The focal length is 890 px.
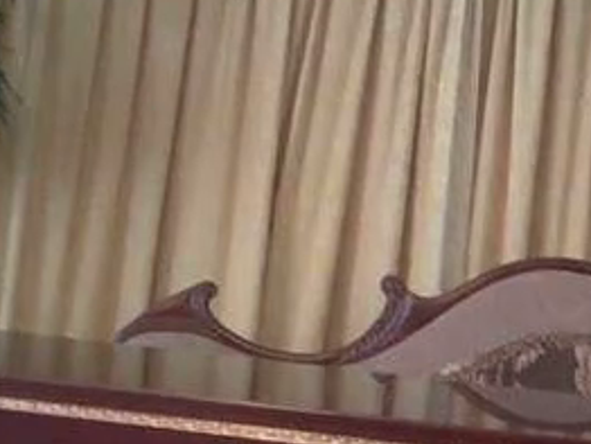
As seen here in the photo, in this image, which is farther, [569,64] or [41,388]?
[569,64]

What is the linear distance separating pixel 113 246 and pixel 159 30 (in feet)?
2.658

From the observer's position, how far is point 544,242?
3.144 metres

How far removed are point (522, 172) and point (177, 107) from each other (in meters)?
1.280

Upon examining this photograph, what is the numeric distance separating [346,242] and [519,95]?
0.828m

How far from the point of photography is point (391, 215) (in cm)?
316.6

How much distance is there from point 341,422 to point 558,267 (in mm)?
1723

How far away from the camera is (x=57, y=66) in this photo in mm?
3378

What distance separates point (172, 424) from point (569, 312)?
1724 mm

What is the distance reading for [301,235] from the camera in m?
3.256

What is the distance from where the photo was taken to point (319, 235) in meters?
3.208

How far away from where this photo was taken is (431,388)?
4.172 feet

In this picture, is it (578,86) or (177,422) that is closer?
(177,422)

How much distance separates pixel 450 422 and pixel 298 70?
2386mm

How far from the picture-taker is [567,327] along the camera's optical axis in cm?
248.4

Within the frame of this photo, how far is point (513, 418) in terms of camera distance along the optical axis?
1.097 m

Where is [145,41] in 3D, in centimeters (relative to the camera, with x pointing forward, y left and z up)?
(334.8, 53.7, 65.8)

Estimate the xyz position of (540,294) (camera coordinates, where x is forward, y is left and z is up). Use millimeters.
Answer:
(2546, -725, -213)

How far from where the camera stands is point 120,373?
3.932 ft

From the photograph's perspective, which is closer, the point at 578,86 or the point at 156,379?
the point at 156,379

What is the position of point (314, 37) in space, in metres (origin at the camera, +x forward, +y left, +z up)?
(3.287, -0.079, 0.677)
